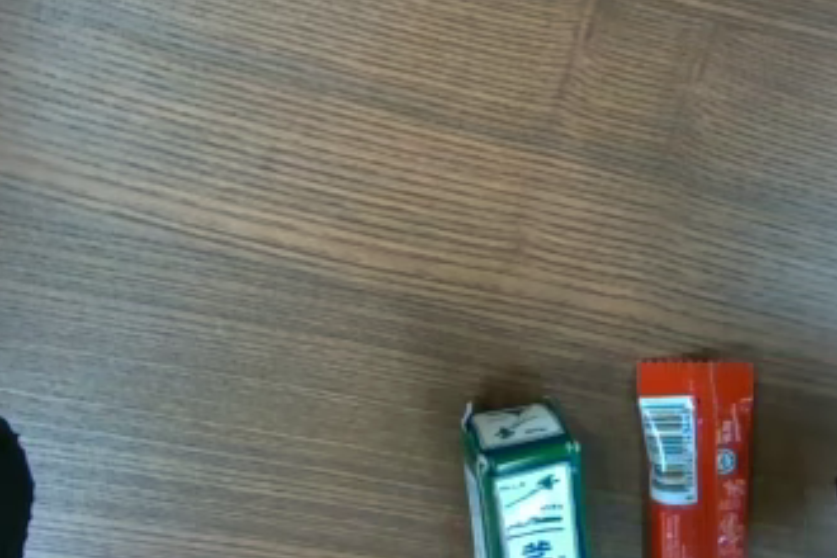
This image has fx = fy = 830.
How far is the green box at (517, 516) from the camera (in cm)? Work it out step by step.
Real size ~ 3.2 cm
Endpoints: (472, 521), (585, 510)
Size in pixels = sqrt((585 - 472)**2 + (521 - 510)**2) = 114 px
Distance from the camera = focal length * real size / size in pixels = 830 * 3.2 / 114 = 23.3 cm
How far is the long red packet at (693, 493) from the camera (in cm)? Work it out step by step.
Real size ~ 3.0 cm
Endpoints: (650, 493), (746, 493)
Size in pixels = 746 - 650 = 96 px
Distance from the camera = focal length * real size / size in pixels = 830 * 3.0 / 96 = 25.9 cm
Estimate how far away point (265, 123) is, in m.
0.23
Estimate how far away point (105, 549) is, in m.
0.24
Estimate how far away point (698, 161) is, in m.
0.25
